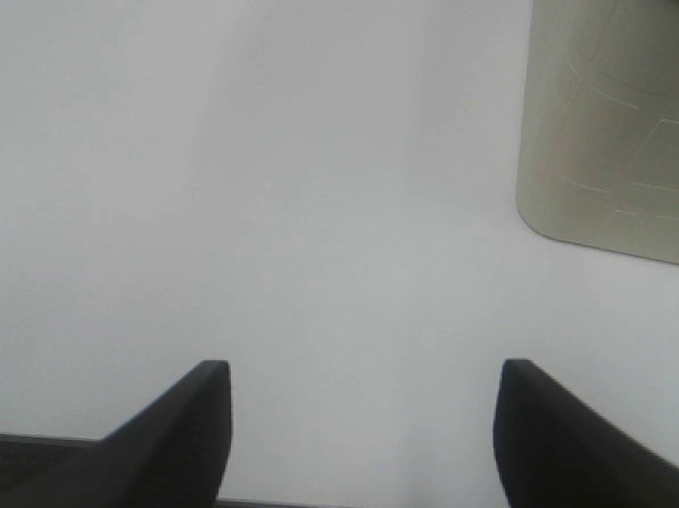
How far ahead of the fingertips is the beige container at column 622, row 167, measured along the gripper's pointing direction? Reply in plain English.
For the fingertips to be even with the beige container, the arm must advance 203 millimeters.
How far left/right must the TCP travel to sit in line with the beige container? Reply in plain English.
Compared with the fingertips, the beige container sits off to the side by 145 millimeters to the right.
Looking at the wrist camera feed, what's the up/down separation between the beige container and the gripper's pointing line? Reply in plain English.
To line the gripper up with the beige container in its own frame, it must move 5 millimeters up.
